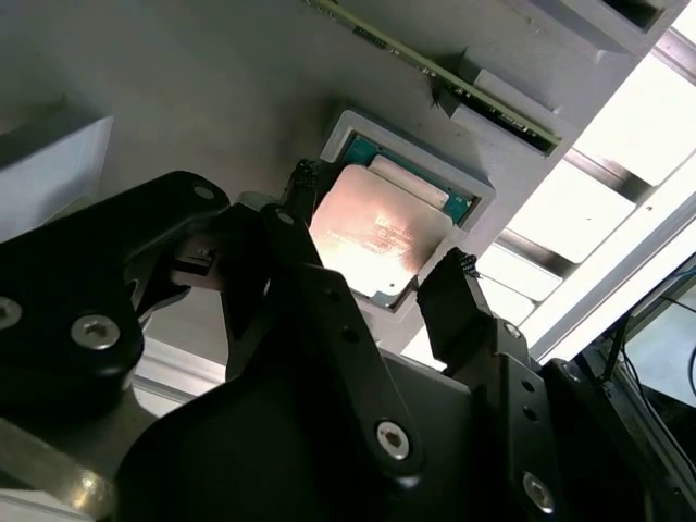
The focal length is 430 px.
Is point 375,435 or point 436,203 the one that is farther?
point 436,203

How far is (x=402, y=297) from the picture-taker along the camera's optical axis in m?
0.17

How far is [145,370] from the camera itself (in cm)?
21.9

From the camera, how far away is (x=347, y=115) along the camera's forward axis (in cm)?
13.0

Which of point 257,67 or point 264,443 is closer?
point 264,443

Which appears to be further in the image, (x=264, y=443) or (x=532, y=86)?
(x=532, y=86)

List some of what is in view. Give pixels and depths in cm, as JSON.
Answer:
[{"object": "cpu", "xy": [380, 231], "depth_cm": 14.7}, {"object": "memory stick", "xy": [434, 67], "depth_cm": 11.4}]

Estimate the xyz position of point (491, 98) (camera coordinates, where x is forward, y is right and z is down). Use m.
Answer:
(0.113, 0.038, -0.042)

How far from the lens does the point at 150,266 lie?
9.1 centimetres

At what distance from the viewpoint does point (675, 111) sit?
145mm

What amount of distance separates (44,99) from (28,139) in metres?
0.03

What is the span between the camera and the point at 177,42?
13.2cm

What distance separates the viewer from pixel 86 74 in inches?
5.40

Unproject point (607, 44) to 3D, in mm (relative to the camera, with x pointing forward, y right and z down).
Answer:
(115, 70, -58)

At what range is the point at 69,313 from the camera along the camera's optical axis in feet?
0.21

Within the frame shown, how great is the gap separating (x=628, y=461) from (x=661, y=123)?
0.12m

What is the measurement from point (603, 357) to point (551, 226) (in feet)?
3.31
